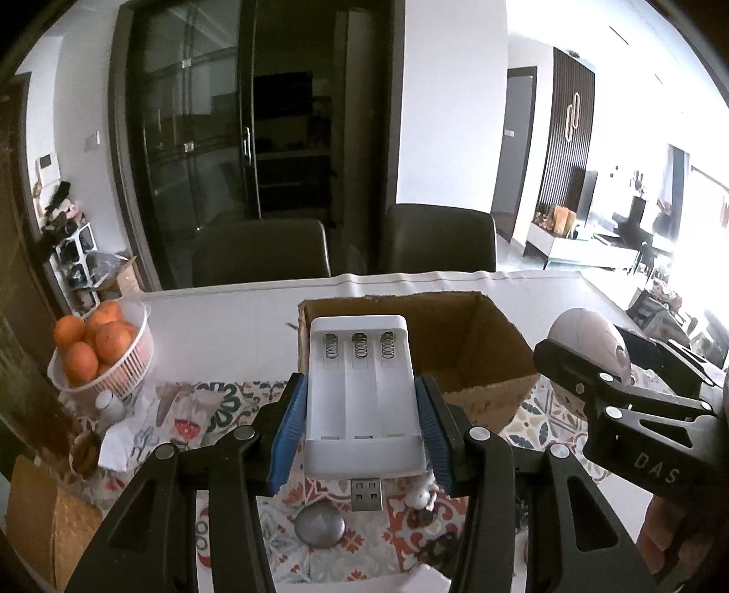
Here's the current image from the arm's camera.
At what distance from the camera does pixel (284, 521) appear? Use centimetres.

24.1 centimetres.

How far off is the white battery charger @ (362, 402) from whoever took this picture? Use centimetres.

11.3 centimetres.

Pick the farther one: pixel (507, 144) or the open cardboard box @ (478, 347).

Pixel (507, 144).

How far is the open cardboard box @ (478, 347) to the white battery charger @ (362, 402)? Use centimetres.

29.7 centimetres.

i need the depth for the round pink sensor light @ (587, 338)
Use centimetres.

11.0 centimetres.

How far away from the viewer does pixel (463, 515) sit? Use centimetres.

24.6 centimetres.

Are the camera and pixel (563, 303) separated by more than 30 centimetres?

Yes.

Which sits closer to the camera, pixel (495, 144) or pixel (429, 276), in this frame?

Pixel (429, 276).

